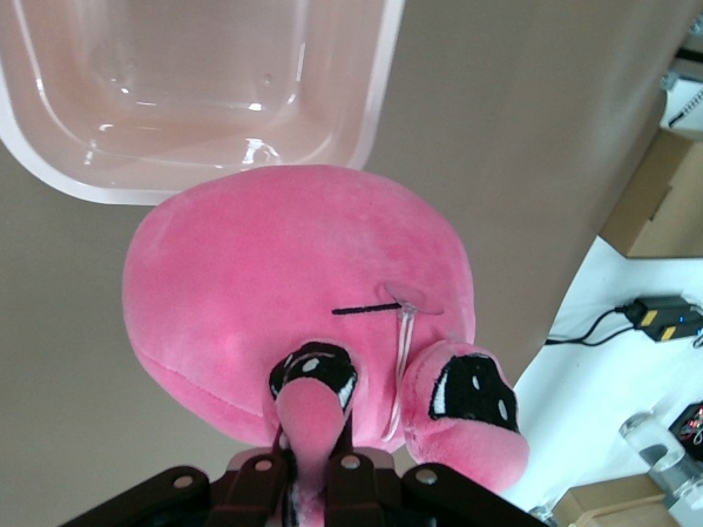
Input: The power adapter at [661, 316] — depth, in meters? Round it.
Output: ~0.86 m.
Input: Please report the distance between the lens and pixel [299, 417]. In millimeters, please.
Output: ~133 mm.
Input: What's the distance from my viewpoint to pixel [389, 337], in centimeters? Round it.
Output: ~18 cm.
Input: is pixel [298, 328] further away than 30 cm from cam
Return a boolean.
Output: False
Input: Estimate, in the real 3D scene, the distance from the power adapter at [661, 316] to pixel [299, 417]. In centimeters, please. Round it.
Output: ~95 cm.
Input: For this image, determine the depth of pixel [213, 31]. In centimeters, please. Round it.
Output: ~38 cm.
